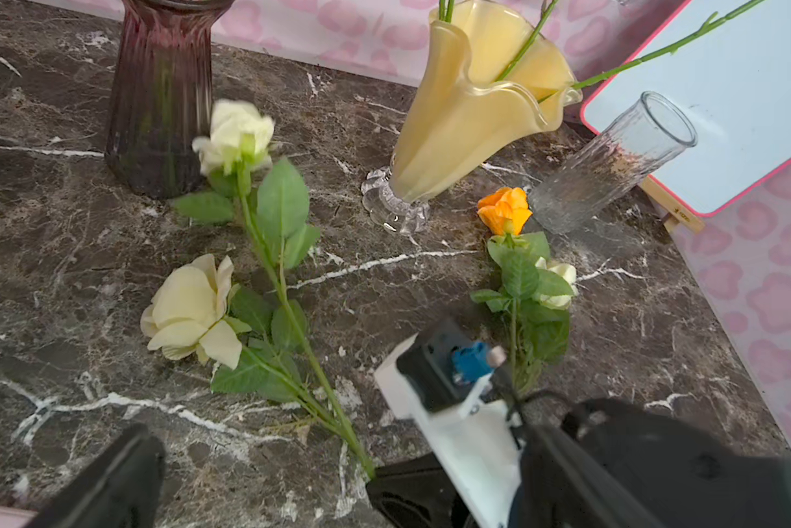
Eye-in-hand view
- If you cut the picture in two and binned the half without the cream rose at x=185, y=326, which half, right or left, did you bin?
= right
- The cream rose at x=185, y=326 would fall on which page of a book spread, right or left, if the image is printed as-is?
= left
